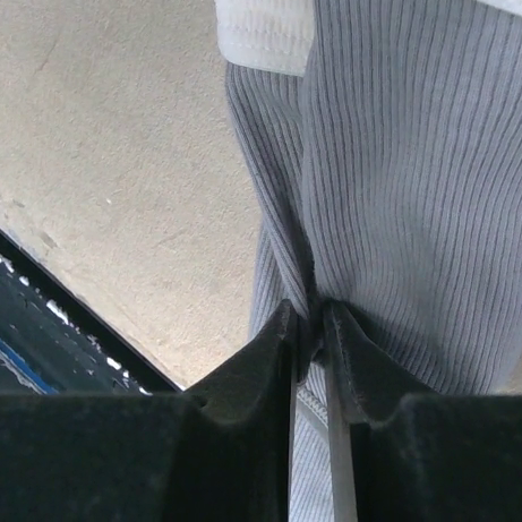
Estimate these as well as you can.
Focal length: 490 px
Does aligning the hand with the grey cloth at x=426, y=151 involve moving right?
Yes
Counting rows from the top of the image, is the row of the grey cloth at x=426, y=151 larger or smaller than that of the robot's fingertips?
Smaller
